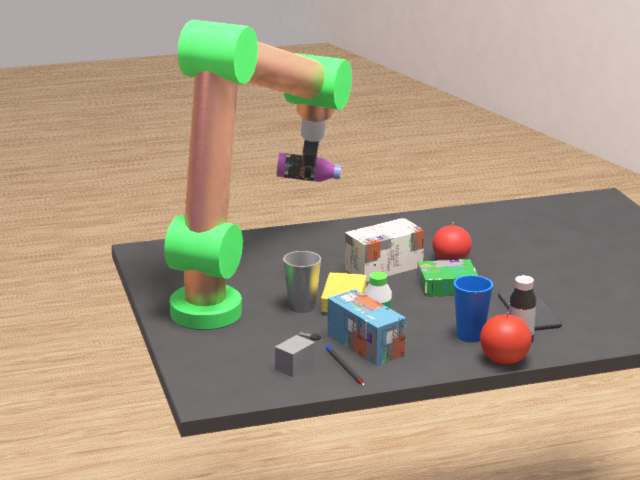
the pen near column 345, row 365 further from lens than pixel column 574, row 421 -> No.
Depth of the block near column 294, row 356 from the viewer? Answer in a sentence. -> In camera coordinates, the block near column 294, row 356 has a depth of 2.22 m.
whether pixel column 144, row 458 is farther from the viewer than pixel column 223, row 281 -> Yes.
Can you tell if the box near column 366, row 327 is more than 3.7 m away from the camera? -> No.
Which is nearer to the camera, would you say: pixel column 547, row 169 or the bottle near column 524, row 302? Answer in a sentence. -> In this photo, of pixel column 547, row 169 and the bottle near column 524, row 302, the one closer to the camera is the bottle near column 524, row 302.
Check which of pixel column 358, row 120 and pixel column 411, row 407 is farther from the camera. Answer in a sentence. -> Comparing pixel column 411, row 407 and pixel column 358, row 120, the more distant object is pixel column 358, row 120.
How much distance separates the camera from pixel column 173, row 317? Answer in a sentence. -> Pixel column 173, row 317 lies at roughly 2.41 m from the camera.
